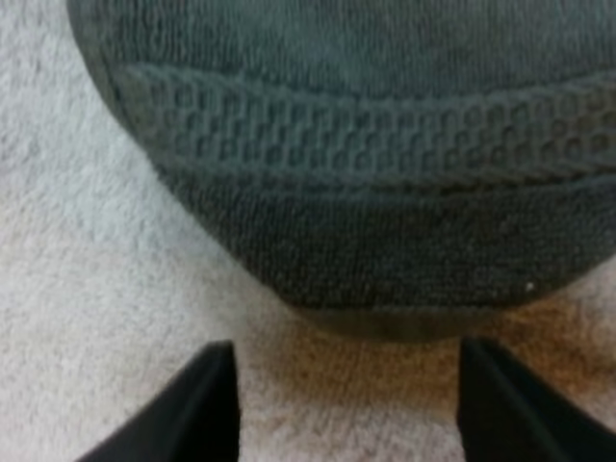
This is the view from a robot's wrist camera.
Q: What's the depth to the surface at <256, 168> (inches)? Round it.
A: I'd estimate 6 inches.
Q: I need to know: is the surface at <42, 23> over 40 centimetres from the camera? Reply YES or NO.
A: NO
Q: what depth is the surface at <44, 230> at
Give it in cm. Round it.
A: 19 centimetres or so.
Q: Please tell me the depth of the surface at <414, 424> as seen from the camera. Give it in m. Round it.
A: Close to 0.18 metres.
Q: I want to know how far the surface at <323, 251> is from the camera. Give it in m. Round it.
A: That's 0.16 metres.
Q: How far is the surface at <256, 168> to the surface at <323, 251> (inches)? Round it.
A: I'd say 1 inch.
